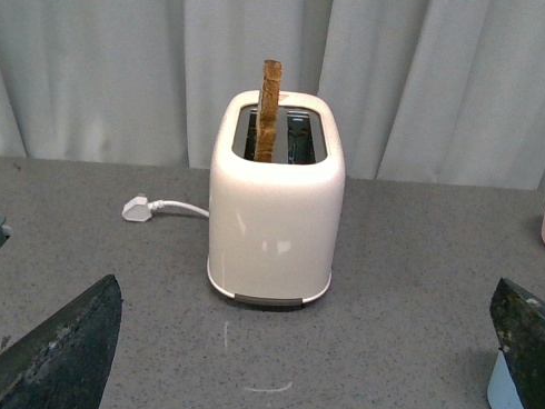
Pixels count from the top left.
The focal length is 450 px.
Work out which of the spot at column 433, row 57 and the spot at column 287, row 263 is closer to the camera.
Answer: the spot at column 287, row 263
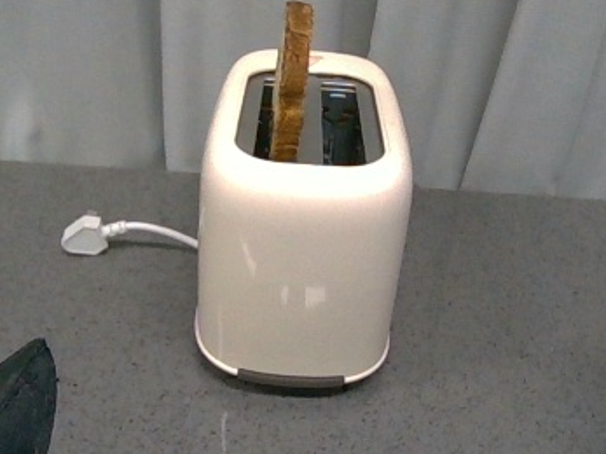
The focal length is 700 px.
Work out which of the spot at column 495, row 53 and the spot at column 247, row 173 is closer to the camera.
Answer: the spot at column 247, row 173
